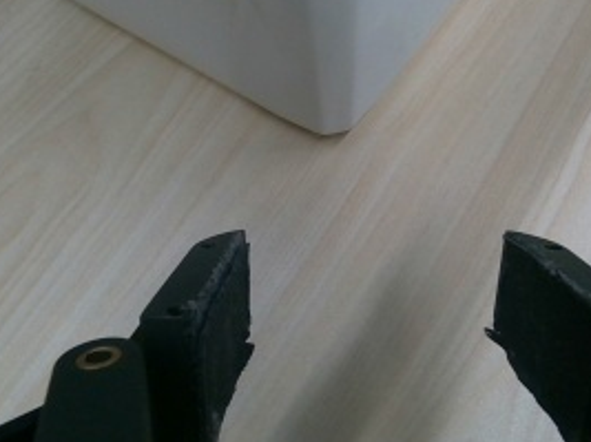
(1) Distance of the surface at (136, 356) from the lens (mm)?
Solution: approx. 68mm
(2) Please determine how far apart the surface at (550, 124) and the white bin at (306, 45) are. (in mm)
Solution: approx. 103mm
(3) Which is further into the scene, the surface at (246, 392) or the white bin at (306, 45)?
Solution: the surface at (246, 392)
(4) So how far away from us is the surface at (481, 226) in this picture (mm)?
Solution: approx. 164mm
